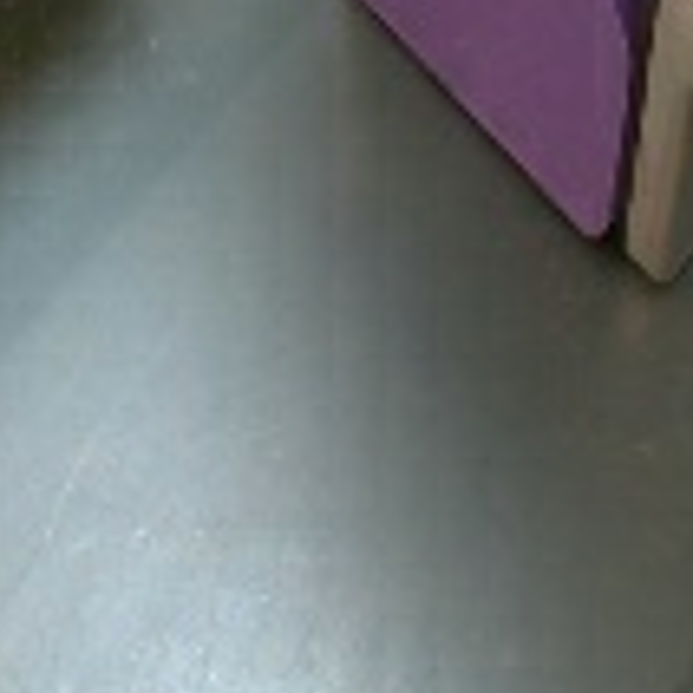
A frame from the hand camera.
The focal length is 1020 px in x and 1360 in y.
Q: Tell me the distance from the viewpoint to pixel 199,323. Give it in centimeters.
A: 13.8 cm.
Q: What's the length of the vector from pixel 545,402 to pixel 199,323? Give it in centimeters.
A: 4.6 cm.
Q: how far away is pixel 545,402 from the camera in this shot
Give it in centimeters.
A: 12.8 cm.
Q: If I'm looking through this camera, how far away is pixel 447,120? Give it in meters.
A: 0.147 m.
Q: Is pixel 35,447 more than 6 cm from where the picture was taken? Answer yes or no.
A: Yes.
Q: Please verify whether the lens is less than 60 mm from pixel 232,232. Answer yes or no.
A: No.
